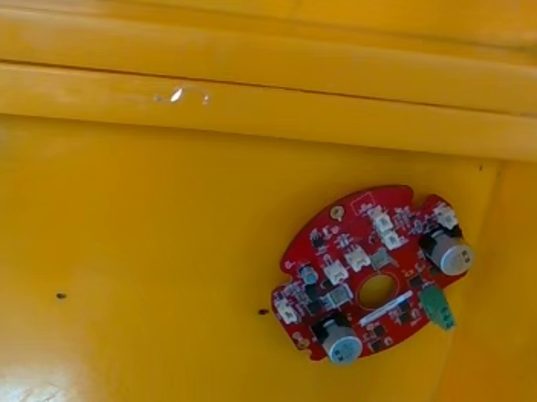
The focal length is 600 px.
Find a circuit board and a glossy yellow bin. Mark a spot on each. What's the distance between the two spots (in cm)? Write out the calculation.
Circuit board: pixel (332, 268), depth ≈ 26.4 cm
Glossy yellow bin: pixel (83, 84), depth ≈ 18.1 cm
Offset across the image ≈ 11.3 cm
Depth offset = 26.4 - 18.1 = 8.3 cm
Distance = sqrt(offset across the image^2 + depth offset^2) = sqrt(11.3^2 + 8.3^2) = 14.0 cm
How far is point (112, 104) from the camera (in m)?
0.18
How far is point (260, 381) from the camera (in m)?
0.30
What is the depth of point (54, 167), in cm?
25.4
